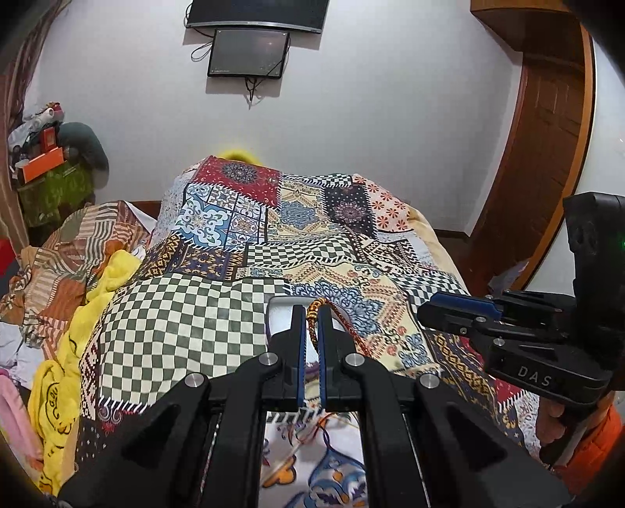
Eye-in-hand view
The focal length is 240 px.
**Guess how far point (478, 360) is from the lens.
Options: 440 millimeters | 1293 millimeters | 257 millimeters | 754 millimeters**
257 millimeters

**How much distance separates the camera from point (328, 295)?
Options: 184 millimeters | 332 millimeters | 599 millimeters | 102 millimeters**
332 millimeters

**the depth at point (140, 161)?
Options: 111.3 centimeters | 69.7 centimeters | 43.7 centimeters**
111.3 centimeters

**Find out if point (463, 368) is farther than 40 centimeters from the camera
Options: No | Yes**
No

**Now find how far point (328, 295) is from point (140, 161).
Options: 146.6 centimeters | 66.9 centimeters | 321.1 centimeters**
146.6 centimeters

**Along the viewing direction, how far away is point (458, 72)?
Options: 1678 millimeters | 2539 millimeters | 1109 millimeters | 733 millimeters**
1109 millimeters

